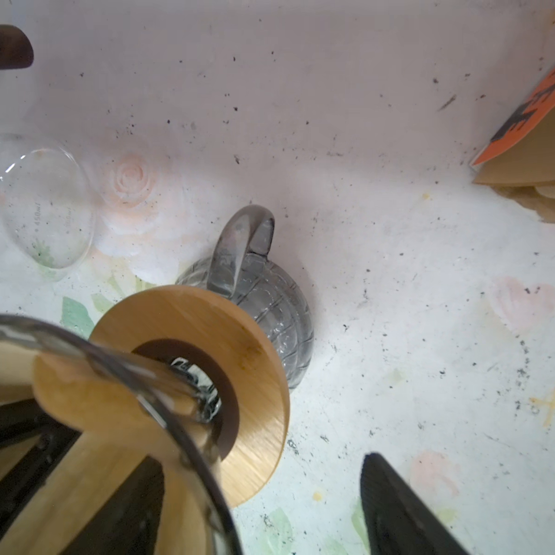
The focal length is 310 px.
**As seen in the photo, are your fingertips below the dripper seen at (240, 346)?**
yes

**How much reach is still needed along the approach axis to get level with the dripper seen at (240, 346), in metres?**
0.041 metres

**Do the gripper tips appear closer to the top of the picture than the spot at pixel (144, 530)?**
yes

